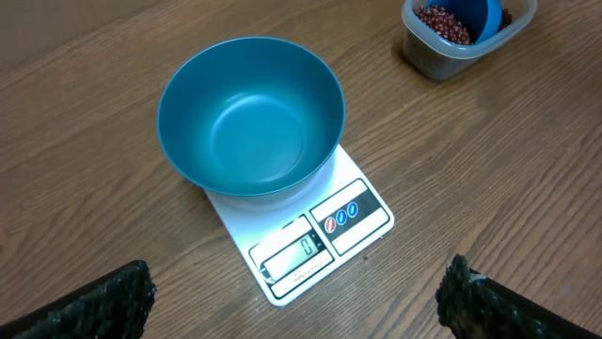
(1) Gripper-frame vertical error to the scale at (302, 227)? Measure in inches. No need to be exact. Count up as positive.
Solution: -5
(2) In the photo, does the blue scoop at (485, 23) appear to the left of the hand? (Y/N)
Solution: N
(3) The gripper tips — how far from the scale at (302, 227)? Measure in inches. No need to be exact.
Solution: 9
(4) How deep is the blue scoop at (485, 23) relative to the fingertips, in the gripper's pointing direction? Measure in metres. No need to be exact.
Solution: 0.33
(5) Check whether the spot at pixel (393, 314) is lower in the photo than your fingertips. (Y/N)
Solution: Y
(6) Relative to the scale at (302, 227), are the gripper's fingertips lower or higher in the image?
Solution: lower
